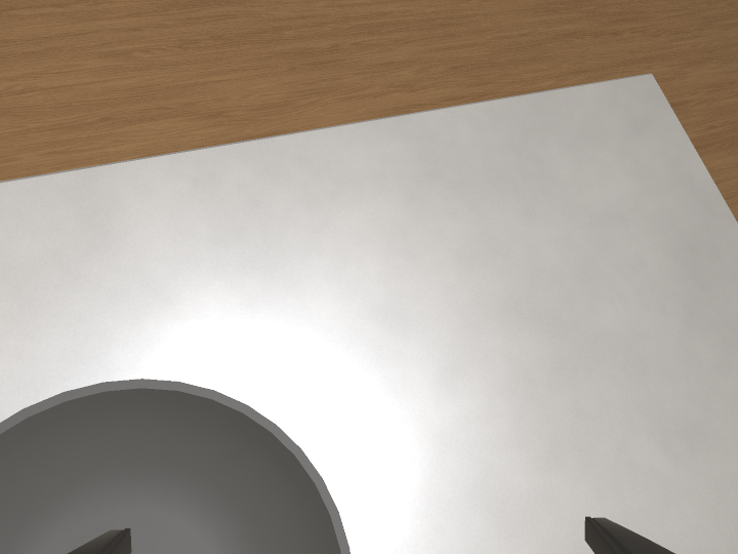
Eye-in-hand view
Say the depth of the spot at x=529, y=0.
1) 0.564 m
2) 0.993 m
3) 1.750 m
3
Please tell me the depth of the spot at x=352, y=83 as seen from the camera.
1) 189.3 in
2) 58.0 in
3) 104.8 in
2
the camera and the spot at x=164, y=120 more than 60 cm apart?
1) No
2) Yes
2
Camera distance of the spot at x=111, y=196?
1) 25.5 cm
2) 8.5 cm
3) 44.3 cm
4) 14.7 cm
1
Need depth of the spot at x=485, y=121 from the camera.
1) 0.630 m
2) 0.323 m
2
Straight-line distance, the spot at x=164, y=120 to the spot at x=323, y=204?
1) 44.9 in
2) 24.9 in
1
